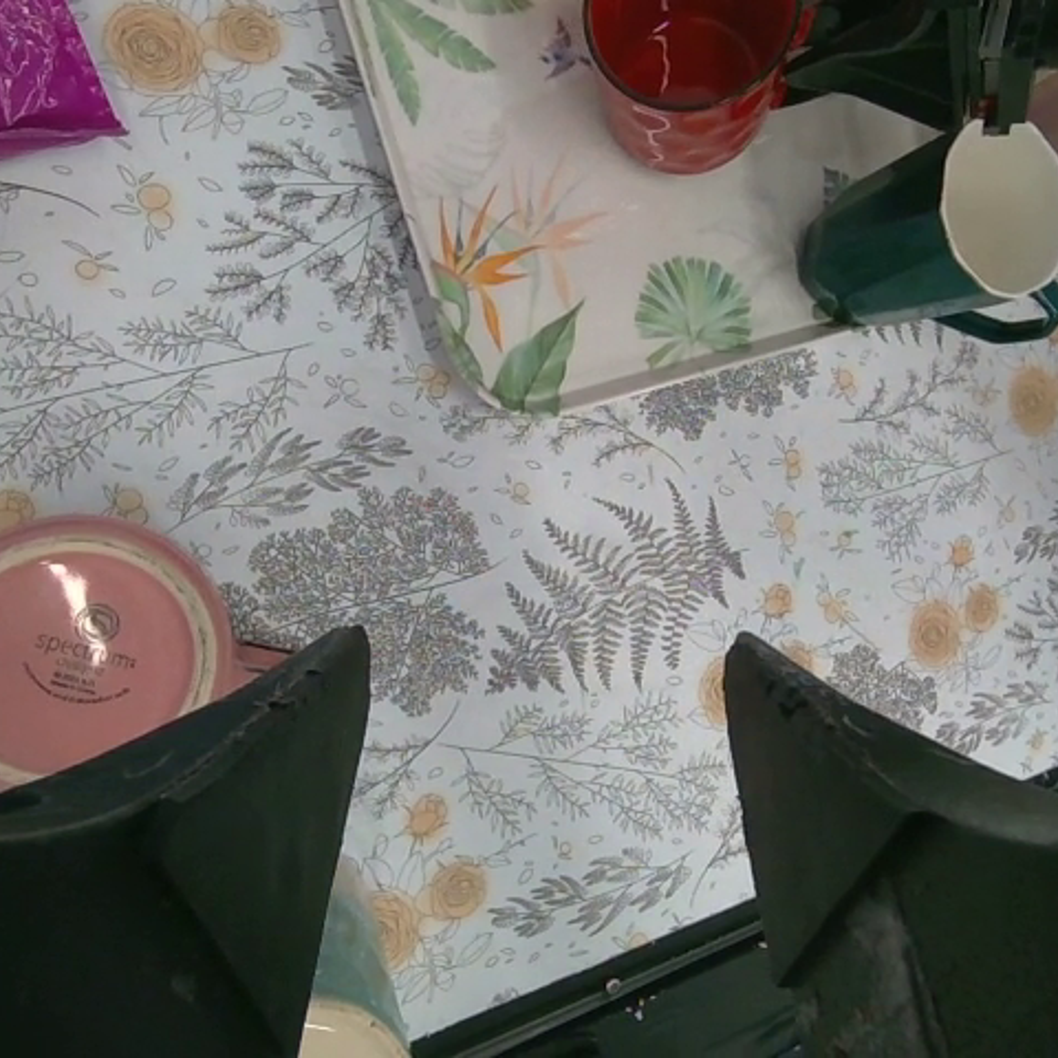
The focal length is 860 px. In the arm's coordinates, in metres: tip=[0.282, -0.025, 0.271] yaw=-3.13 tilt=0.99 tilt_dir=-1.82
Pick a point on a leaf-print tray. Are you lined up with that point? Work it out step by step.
Leaf-print tray: pixel (596, 276)
Going straight down, the gripper lands at: (339, 618)
Error right in the picture ≈ 0.122 m
Error up in the picture ≈ 0.174 m
Picture right, in the arm's axes = (cos(yaw), sin(yaw)) = (cos(-3.13), sin(-3.13)) = (-1.000, -0.012)
Picture up, in the arm's axes = (-sin(yaw), cos(yaw)) = (0.012, -1.000)
Move = error right × picture right + error up × picture up = 0.122 × (-1.000, -0.012) + 0.174 × (0.012, -1.000) = (-0.120, -0.175) m
New position = tip + move = (0.282, -0.025) + (-0.120, -0.175) = (0.162, -0.200) m
Distance to move = √((-0.120)² + (-0.175)²) = 0.212 m
Lined up (within 0.02 m)? 0.212 ≥ 0.02, so no
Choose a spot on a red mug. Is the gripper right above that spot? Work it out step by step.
Red mug: pixel (688, 67)
Going straight down, the gripper lands at: (339, 618)
Error right in the picture ≈ 0.151 m
Error up in the picture ≈ 0.268 m
Picture right, in the arm's axes = (cos(yaw), sin(yaw)) = (cos(-3.13), sin(-3.13)) = (-1.000, -0.012)
Picture up, in the arm's axes = (-sin(yaw), cos(yaw)) = (0.012, -1.000)
Move = error right × picture right + error up × picture up = 0.151 × (-1.000, -0.012) + 0.268 × (0.012, -1.000) = (-0.148, -0.270) m
New position = tip + move = (0.282, -0.025) + (-0.148, -0.270) = (0.134, -0.295) m
Distance to move = √((-0.148)² + (-0.270)²) = 0.308 m
Lined up (within 0.02 m)? 0.308 ≥ 0.02, so no
